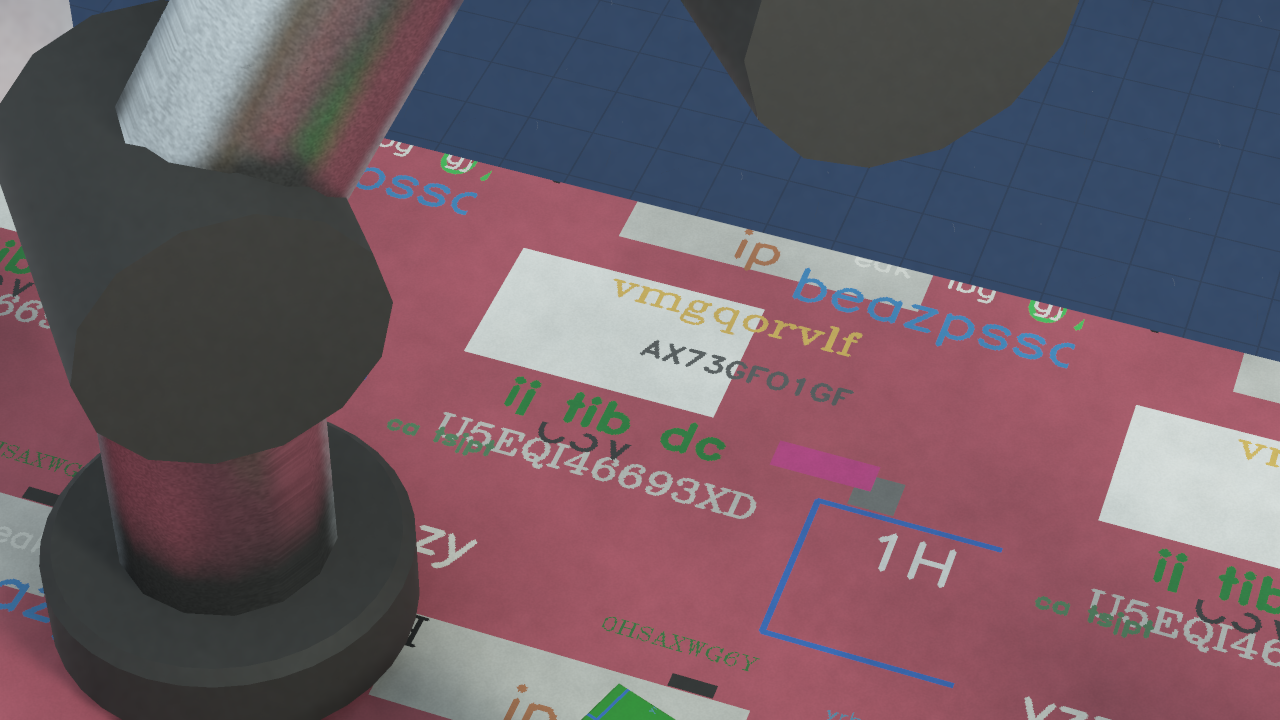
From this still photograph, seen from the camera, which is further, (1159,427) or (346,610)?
(1159,427)

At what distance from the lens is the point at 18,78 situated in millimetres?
809

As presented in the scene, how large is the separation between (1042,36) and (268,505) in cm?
28.5

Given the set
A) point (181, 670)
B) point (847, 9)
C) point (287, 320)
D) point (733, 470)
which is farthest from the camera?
point (733, 470)

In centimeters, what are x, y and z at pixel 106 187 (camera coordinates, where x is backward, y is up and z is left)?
(-76.2, 4.7, 14.4)

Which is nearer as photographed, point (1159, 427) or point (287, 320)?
point (287, 320)

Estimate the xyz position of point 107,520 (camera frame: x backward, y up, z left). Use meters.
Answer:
(-0.900, -0.051, 0.170)

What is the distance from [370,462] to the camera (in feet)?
3.018

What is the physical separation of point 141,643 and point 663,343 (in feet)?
0.778

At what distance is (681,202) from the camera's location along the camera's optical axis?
1.997 m

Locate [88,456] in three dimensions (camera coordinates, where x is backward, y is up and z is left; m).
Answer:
(-0.968, -0.033, 0.189)

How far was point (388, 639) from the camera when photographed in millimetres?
890

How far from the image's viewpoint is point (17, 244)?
1044mm

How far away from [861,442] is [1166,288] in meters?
1.007

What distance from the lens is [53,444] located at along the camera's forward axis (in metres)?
0.972

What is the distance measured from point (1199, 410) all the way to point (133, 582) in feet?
1.232

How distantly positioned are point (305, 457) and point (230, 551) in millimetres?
37

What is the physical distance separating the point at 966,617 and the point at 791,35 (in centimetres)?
31.1

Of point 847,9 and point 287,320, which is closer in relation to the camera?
point 847,9

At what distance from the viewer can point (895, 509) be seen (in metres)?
0.956

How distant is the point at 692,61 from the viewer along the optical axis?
2110mm

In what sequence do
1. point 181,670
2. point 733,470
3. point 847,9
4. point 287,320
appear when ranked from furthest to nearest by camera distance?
point 733,470 → point 181,670 → point 287,320 → point 847,9

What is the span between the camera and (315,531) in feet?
2.860
